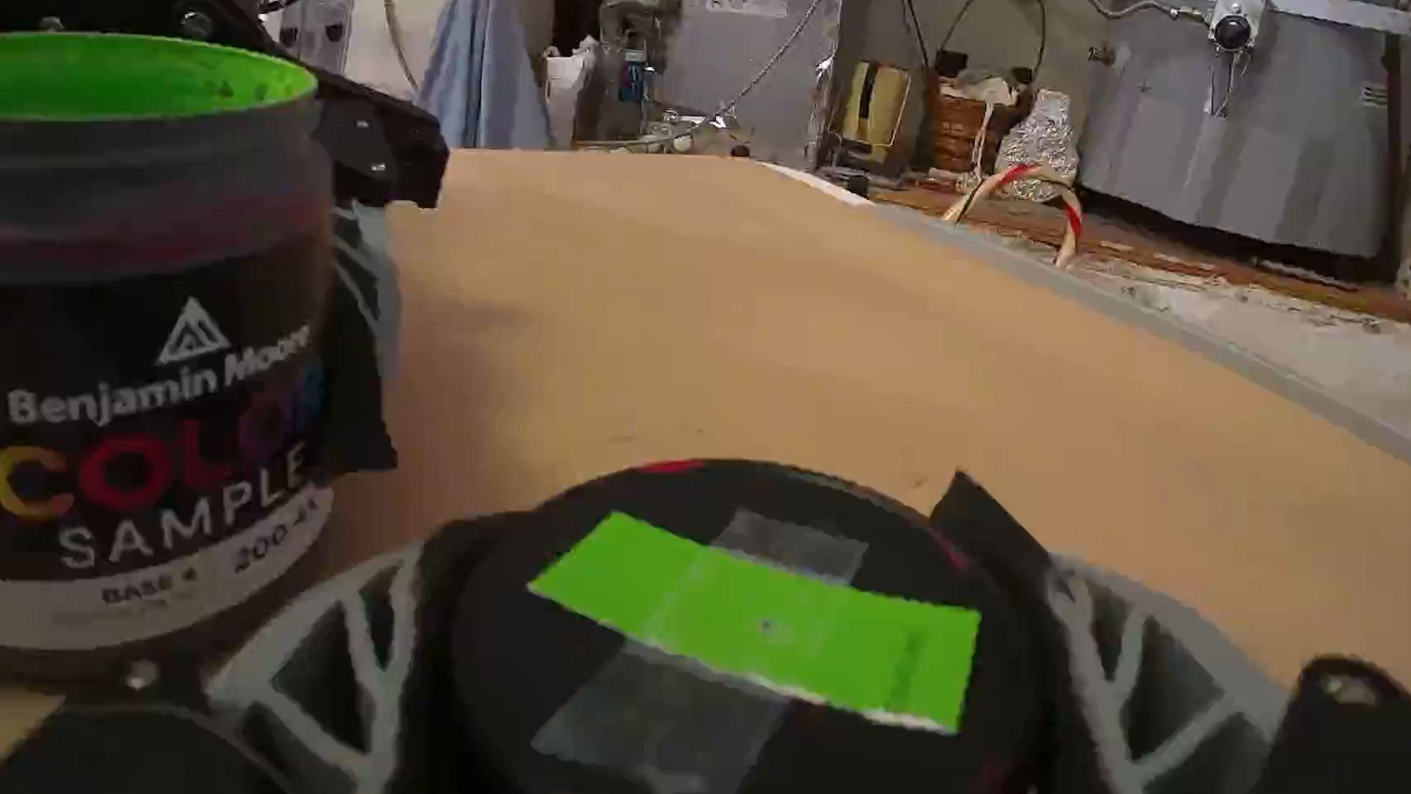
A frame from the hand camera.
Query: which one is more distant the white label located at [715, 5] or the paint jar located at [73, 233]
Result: the white label
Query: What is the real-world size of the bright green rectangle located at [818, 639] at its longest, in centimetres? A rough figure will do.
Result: approx. 5 cm
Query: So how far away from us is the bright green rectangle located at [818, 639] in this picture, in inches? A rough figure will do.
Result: approx. 4 in
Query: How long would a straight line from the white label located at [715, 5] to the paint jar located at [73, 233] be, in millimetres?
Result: approx. 1528 mm
